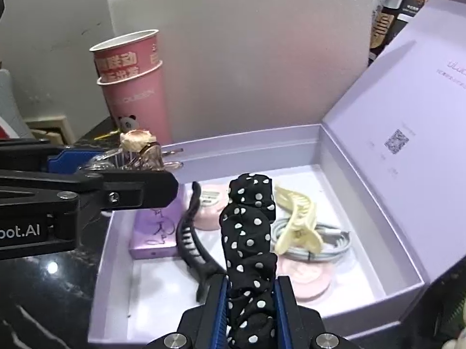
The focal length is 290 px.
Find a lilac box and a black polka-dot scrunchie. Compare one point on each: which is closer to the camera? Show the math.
Lilac box: pixel (462, 113), depth ≈ 17.1 cm
Black polka-dot scrunchie: pixel (247, 217), depth ≈ 12.9 cm
Compare the depths: 12.9 < 17.1
Answer: black polka-dot scrunchie
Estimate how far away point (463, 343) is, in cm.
11.0
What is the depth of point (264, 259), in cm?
11.7
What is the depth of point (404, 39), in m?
0.245
